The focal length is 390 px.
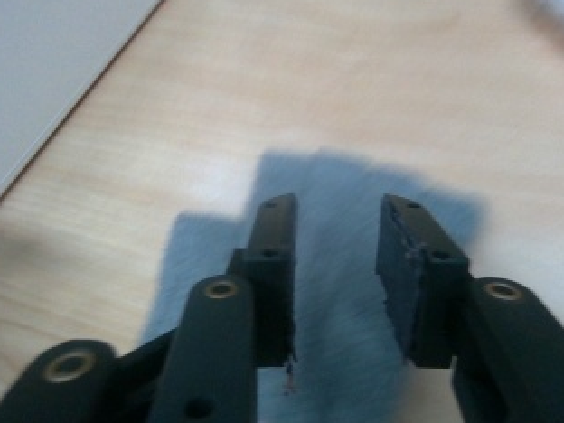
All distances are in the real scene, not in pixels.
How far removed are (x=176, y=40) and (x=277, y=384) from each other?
22.0 centimetres

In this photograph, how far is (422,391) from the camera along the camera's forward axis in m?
0.123

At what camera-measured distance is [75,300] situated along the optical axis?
0.557 ft

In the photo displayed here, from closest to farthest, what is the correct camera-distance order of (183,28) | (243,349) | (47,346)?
(243,349)
(47,346)
(183,28)

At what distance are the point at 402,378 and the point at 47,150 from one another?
21.3cm

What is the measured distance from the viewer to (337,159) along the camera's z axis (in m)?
0.173

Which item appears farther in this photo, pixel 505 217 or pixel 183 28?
pixel 183 28

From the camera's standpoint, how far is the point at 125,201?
0.629ft

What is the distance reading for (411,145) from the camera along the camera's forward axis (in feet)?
0.572

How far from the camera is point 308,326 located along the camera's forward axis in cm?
12.0

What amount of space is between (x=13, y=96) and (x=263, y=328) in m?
0.201

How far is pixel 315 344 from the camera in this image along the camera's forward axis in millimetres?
113

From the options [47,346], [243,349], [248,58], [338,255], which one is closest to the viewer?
[243,349]

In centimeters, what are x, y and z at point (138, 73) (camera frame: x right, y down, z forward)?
(-8.7, -8.4, 24.2)

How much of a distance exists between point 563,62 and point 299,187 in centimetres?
14.1

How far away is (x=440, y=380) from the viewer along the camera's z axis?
0.411 feet

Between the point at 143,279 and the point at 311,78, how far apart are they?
13.1 centimetres

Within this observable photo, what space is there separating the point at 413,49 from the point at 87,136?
0.183 metres

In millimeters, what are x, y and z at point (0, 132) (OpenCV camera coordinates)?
(-140, -39, 202)

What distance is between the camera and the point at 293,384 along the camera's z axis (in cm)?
10.7

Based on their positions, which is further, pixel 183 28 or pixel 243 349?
pixel 183 28

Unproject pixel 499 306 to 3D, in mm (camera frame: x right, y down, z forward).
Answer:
(36, 16, 63)

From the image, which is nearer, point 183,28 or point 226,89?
point 226,89
